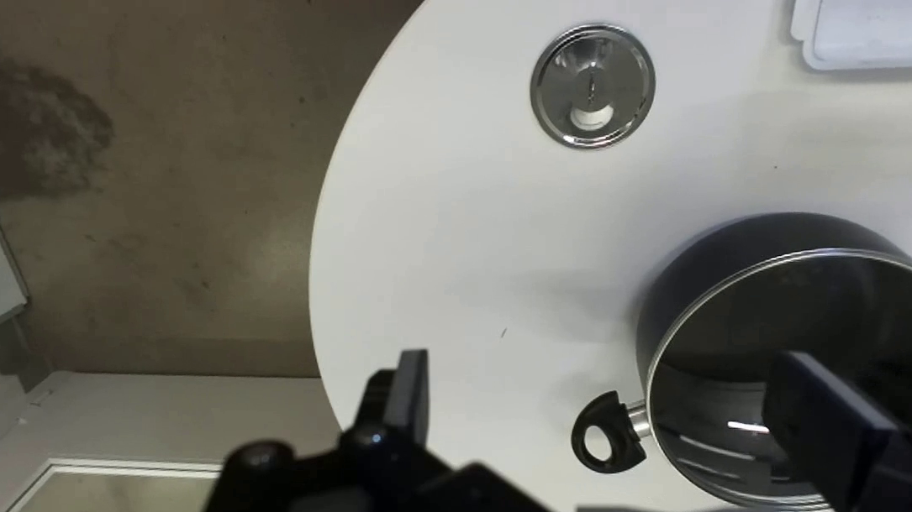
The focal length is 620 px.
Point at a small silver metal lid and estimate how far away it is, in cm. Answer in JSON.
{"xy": [592, 80], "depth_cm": 50.8}
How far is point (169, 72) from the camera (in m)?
1.36
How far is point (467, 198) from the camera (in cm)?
57.3
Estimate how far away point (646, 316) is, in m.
0.57
